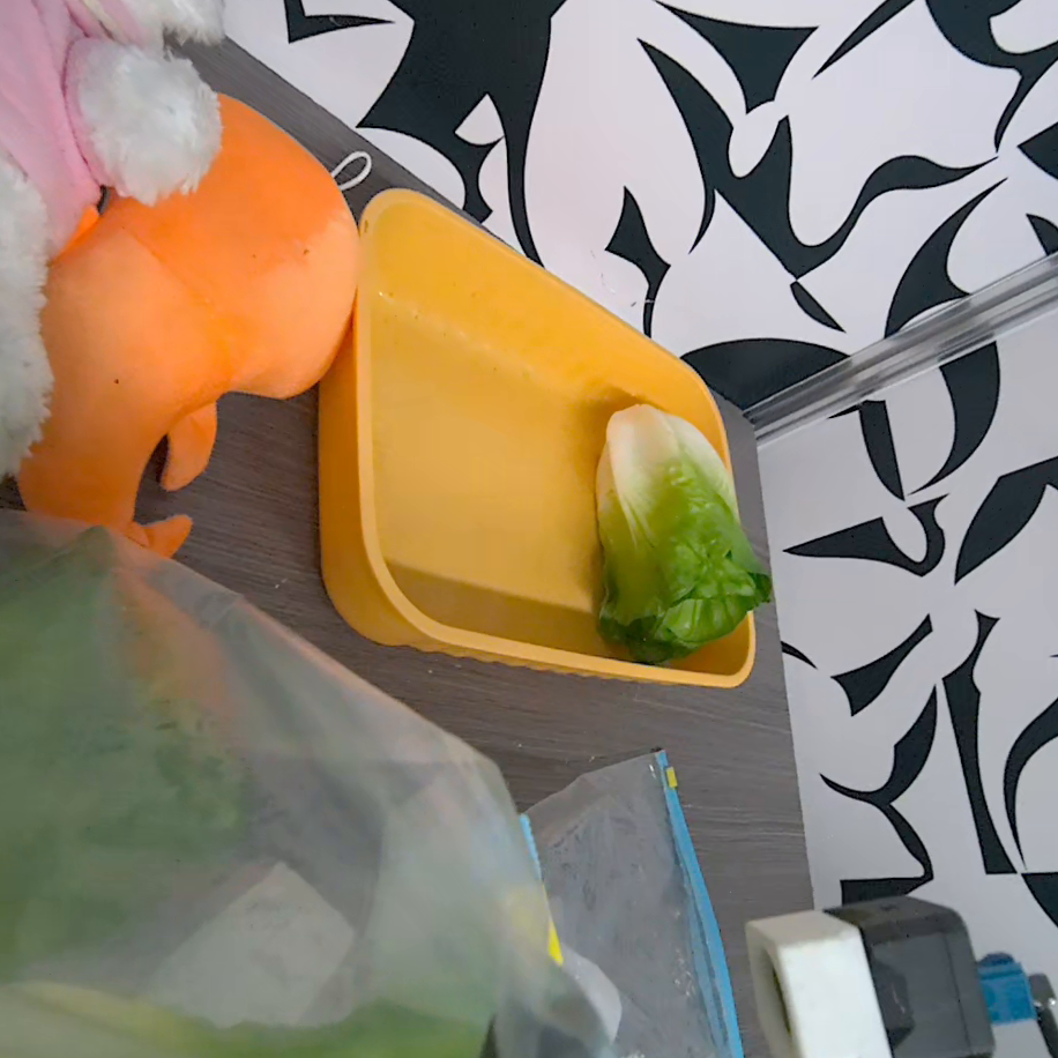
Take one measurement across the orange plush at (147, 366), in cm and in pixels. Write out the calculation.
Physical span: about 18.9 cm
Edge pixels: (29, 507), (318, 163)
Span in pixels = sqrt((318 - 29)^2 + (507 - 163)^2) = 449 px
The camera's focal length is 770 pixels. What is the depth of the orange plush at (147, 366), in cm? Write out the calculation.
Depth = focal length * physical span / span in pixels = 770 * 18.9 / 449 = 32.4 cm
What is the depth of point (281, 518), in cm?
41.1
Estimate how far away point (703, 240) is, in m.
0.660
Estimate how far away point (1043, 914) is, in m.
0.633
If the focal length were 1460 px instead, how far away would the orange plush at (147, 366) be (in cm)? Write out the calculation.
Depth = focal length * physical span / span in pixels = 1460 * 18.9 / 449 = 61.5 cm
